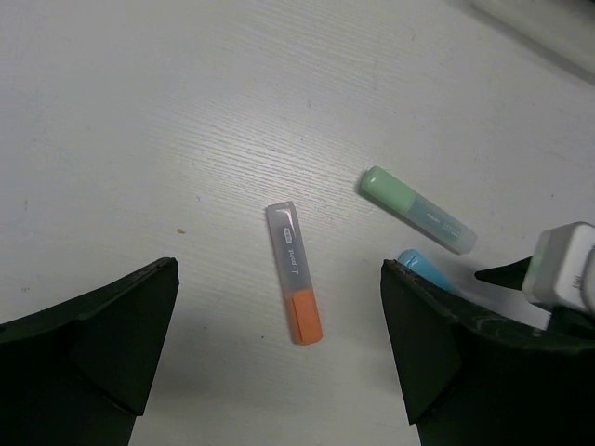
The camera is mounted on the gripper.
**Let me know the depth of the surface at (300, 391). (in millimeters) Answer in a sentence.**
Relative to the camera, the surface at (300, 391) sits at a depth of 305 mm.

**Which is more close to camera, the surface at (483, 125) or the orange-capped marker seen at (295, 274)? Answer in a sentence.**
Weighing the surface at (483, 125) against the orange-capped marker seen at (295, 274) for camera distance, the nearer is the orange-capped marker seen at (295, 274).

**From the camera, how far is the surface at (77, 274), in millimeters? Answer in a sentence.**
Looking through the camera, the surface at (77, 274) is about 277 mm away.

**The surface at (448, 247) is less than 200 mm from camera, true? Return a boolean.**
False

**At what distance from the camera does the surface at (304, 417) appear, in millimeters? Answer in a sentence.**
The distance between the camera and the surface at (304, 417) comes out to 305 mm.

